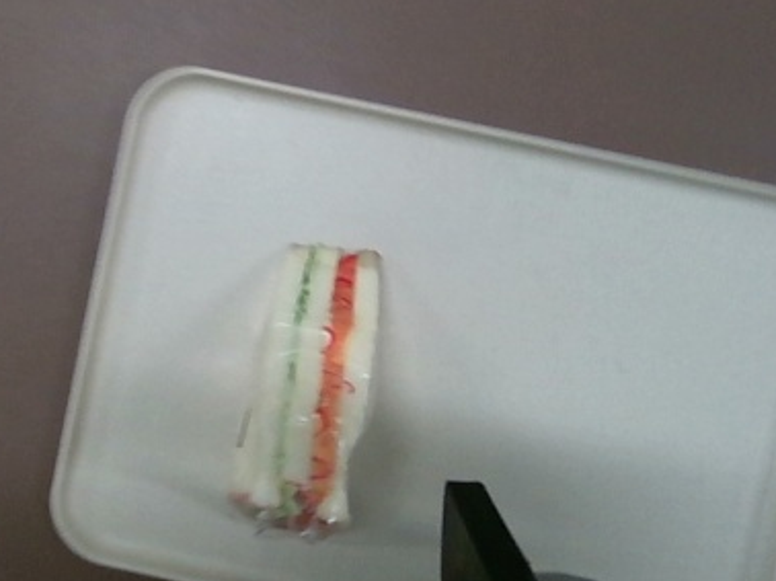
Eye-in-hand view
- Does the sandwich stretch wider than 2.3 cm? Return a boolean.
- true
